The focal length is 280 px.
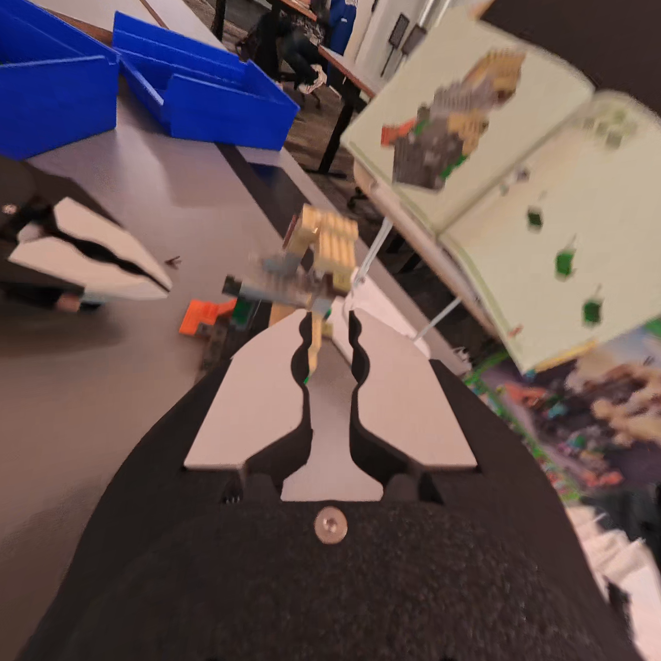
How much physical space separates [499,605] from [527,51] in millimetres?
425

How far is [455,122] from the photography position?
0.989 ft

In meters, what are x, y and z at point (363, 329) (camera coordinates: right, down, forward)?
(0.013, 0.000, 0.110)

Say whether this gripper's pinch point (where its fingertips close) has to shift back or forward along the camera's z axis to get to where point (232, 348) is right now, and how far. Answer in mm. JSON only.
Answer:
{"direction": "forward", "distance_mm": 174}

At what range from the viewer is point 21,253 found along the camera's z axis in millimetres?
183

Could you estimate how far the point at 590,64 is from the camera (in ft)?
0.84

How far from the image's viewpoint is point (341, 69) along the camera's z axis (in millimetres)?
1712

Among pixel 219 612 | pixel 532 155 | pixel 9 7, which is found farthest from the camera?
pixel 9 7

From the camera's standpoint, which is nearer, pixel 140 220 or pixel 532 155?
pixel 532 155

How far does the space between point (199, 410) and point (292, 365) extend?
0.100 feet

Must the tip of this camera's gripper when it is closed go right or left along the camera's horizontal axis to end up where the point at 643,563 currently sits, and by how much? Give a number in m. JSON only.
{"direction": "right", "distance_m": 0.361}

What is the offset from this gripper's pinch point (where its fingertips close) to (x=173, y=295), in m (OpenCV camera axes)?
(-0.187, -0.033, 0.187)

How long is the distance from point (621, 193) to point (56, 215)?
44.5cm

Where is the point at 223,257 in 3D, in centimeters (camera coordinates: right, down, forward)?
(-15.5, -10.6, 40.1)

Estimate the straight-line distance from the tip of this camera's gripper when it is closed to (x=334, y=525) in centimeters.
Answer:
10.3

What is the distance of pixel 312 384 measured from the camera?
34.4cm

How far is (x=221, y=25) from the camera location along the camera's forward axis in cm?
297.4

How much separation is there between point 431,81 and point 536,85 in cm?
10.9

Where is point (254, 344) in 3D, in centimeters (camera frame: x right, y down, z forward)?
(-2.8, 0.5, 10.2)

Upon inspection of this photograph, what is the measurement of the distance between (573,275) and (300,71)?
4.14 meters

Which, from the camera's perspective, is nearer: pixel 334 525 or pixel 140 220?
pixel 334 525

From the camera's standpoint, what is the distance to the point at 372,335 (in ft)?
0.35

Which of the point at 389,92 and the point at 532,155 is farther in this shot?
the point at 389,92

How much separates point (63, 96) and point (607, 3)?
600mm

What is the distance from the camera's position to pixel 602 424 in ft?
1.06

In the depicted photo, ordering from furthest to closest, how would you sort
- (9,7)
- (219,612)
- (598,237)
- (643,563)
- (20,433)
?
1. (9,7)
2. (643,563)
3. (598,237)
4. (20,433)
5. (219,612)

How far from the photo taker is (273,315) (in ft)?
0.87
